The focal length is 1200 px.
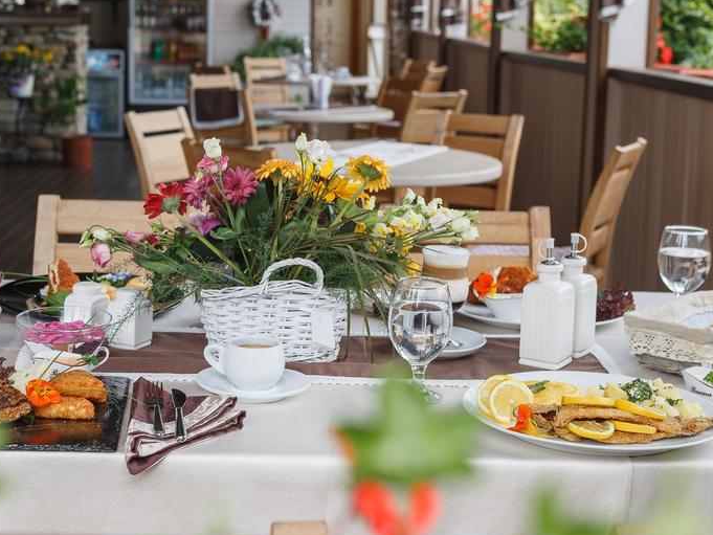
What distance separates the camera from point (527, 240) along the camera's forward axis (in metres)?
2.93

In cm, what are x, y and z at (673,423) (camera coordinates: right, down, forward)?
(43, 21, 168)

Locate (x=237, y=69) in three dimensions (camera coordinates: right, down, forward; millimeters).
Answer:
(-1335, -2217, 13279)

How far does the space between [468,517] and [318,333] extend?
50 cm

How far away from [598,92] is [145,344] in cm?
422

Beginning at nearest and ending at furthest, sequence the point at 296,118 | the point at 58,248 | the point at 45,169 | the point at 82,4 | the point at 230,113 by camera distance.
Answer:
the point at 58,248, the point at 296,118, the point at 230,113, the point at 45,169, the point at 82,4

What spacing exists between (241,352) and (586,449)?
0.52m

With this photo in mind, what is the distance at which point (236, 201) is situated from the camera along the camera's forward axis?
1.99 metres

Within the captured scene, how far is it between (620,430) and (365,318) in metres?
0.46

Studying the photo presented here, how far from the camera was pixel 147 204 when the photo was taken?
2125 millimetres

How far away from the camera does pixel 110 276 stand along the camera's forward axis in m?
2.17

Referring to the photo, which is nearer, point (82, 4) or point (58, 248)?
point (58, 248)

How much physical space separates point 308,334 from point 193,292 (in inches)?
8.6

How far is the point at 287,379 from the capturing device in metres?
1.88

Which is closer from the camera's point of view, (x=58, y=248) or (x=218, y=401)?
(x=218, y=401)

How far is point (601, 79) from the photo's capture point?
591 centimetres

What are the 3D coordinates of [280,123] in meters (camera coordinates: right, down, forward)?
(-0.49, -0.94, 7.72)

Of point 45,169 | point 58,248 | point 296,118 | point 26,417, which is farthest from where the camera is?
point 45,169

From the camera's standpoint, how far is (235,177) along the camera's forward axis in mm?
2006

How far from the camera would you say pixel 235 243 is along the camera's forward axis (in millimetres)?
2021

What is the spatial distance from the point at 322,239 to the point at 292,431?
1.40 ft

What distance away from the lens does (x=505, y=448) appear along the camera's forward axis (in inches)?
64.7

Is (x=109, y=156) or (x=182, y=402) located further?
(x=109, y=156)
